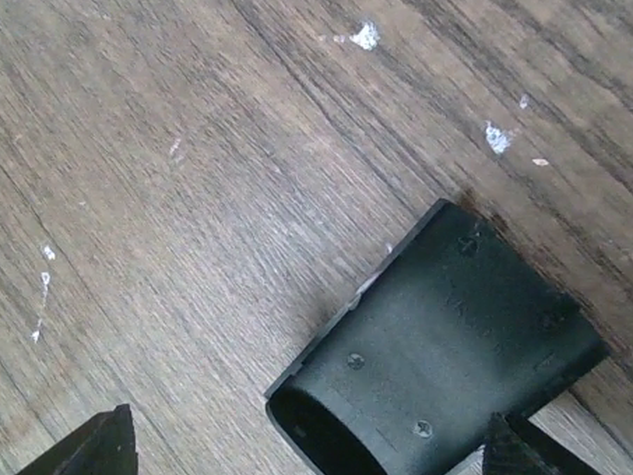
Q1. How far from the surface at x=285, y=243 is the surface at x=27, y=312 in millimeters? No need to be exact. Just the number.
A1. 95

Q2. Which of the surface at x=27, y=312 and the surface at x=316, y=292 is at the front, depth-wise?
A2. surface at x=316, y=292

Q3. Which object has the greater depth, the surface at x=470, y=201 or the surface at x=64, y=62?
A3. surface at x=64, y=62

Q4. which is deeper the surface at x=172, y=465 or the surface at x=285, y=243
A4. surface at x=172, y=465

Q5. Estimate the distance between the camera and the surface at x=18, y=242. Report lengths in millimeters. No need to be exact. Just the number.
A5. 164

